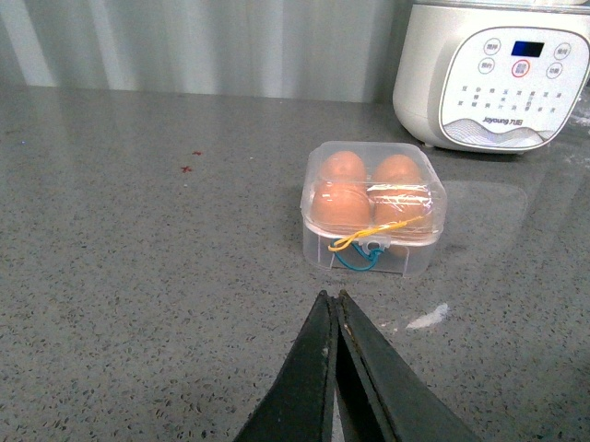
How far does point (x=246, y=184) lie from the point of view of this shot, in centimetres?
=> about 37.6 centimetres
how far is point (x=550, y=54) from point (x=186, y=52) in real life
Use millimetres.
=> about 550 millimetres
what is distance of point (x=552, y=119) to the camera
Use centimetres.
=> about 42.0 centimetres
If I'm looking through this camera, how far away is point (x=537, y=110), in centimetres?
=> about 41.5 centimetres
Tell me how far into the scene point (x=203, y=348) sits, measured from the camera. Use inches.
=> about 8.1 inches
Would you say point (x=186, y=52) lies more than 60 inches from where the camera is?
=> no
